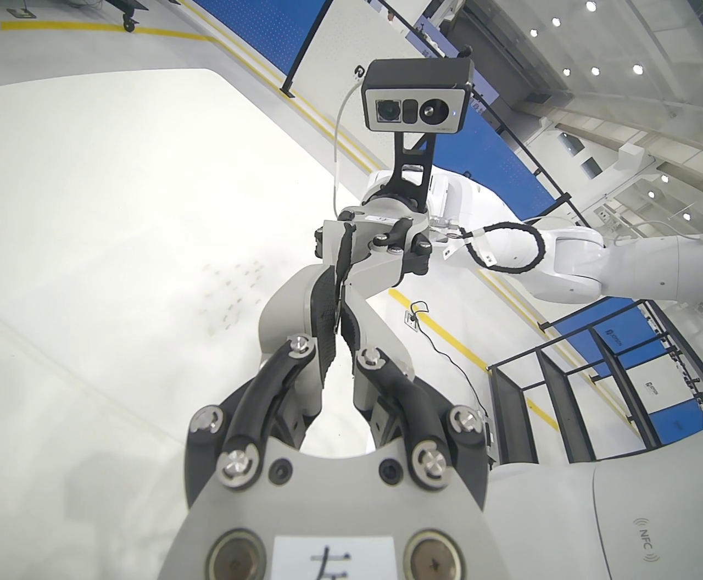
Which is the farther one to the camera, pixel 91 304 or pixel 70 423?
pixel 91 304

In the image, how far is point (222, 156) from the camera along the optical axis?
0.421 meters

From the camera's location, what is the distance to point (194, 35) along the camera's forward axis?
2.138m

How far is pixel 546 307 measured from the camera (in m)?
3.435

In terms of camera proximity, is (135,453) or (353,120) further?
(353,120)

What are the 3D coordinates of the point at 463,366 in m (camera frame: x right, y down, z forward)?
(0.879, 0.549, 1.872)

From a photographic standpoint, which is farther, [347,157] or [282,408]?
[347,157]

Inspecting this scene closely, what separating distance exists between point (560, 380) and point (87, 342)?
2361mm

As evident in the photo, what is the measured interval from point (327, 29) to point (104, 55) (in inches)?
71.61

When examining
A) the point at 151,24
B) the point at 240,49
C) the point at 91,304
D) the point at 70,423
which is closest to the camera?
the point at 70,423

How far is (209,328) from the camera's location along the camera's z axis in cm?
26.6

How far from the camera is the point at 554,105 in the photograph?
5.204 metres

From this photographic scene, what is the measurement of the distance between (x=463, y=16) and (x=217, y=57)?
597.6 centimetres

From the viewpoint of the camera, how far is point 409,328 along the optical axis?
5.705ft

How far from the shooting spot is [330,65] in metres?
2.426

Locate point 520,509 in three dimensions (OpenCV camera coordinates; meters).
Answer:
(0.210, 0.258, 0.285)

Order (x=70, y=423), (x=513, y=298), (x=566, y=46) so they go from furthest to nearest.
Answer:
(x=566, y=46)
(x=513, y=298)
(x=70, y=423)

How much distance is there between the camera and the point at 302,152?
614 millimetres

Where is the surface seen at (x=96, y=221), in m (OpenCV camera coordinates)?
(-0.246, -0.068, 0.249)

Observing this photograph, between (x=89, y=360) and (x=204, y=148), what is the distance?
1.153ft

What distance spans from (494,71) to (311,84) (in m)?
5.488

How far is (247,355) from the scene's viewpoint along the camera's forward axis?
27.8 centimetres

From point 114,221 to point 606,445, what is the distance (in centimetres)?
430.8
